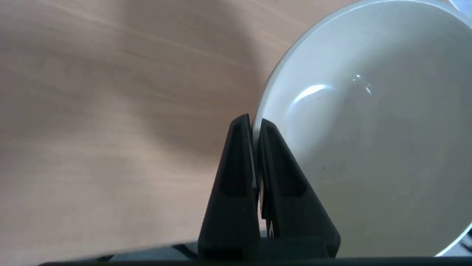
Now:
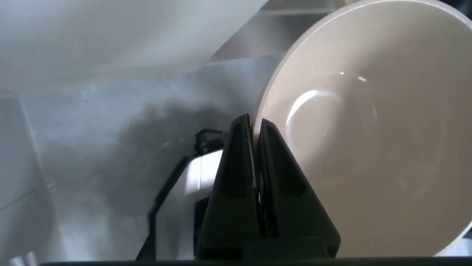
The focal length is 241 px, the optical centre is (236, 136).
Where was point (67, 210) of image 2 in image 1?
out of view
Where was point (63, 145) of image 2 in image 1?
out of view
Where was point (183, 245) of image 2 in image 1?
out of view
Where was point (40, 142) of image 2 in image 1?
out of view
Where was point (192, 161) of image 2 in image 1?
out of view
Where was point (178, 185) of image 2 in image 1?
out of view
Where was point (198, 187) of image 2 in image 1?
out of view
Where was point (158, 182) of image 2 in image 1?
out of view
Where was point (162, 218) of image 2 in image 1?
out of view
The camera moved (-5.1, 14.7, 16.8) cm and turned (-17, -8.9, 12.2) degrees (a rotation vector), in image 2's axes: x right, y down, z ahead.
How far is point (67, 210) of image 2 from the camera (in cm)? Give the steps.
Match in image 1: out of view, so can't triangulate
Estimated depth ≈ 63.7 cm
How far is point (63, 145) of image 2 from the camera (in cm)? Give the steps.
Match in image 1: out of view, so can't triangulate
Estimated depth ≈ 61.9 cm
